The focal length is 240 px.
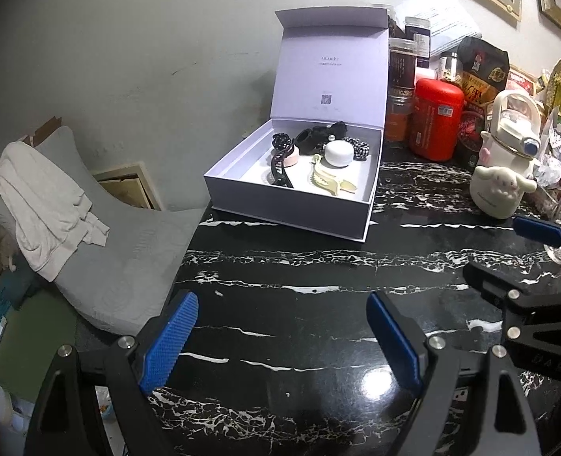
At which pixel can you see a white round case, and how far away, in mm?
(339, 153), 381 mm

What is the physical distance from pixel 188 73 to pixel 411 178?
620mm

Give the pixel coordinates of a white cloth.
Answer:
(43, 204)

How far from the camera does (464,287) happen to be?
21.5cm

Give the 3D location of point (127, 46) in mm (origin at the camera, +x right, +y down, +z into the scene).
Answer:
(-468, -546, 463)

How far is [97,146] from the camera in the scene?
2.364ft

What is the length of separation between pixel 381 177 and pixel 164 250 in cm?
64.1

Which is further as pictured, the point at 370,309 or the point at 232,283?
the point at 232,283

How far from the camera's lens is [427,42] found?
0.325m

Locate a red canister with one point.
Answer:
(435,119)

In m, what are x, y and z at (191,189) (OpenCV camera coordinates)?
(-0.324, -0.137, 0.833)

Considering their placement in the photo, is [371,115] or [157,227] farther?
[157,227]

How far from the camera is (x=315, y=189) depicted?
36.4 centimetres

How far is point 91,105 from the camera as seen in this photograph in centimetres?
59.8

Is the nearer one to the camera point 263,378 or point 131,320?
point 263,378

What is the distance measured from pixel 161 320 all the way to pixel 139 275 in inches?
26.34

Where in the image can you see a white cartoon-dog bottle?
(502, 160)

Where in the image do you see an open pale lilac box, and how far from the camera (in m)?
[291, 212], 0.301 m

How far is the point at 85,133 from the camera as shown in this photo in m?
0.677

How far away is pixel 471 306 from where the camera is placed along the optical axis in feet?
0.644

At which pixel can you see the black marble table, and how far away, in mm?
(291,271), 268 mm

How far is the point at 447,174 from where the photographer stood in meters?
0.371

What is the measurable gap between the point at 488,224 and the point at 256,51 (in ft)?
2.058
